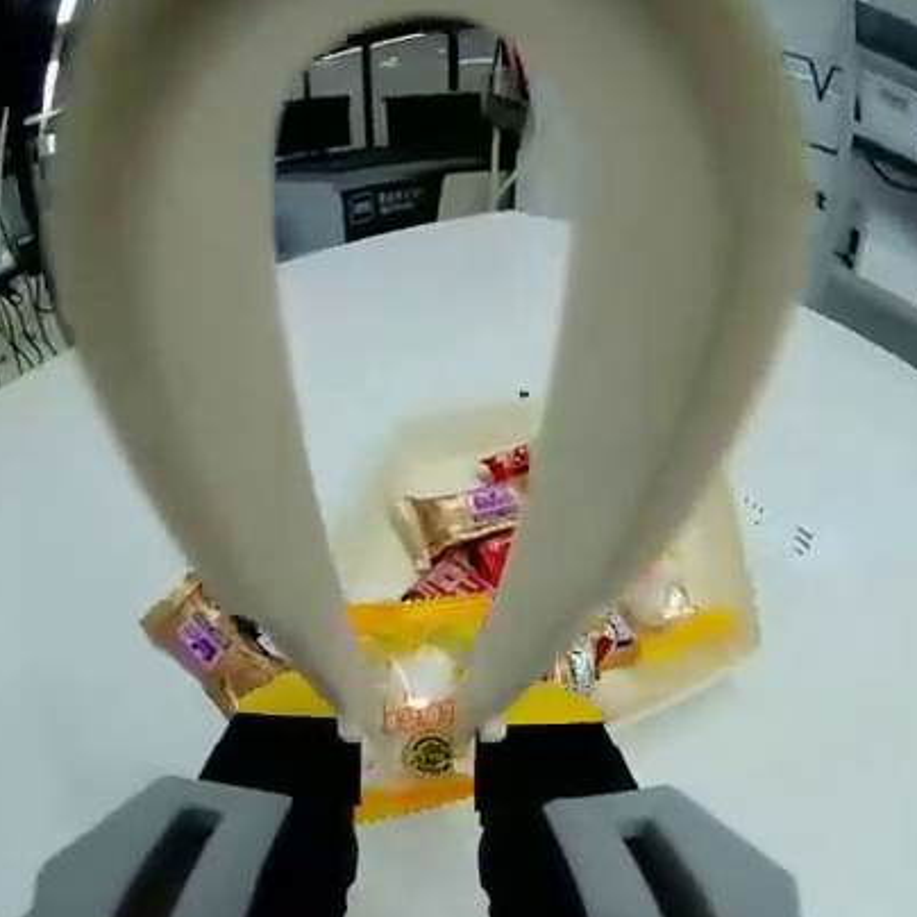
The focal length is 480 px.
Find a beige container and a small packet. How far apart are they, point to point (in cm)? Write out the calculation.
Beige container: at (432, 457), depth ~ 28.1 cm
Small packet: at (441, 523), depth ~ 23.8 cm
Offset across the image ~ 3.3 cm
Depth offset = 28.1 - 23.8 = 4.3 cm
Straight-line distance = sqrt(offset across the image**2 + depth offset**2) = sqrt(3.3**2 + 4.3**2) = 5.4 cm
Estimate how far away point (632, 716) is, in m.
0.15
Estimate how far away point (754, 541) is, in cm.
23.3
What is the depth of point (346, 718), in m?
0.07
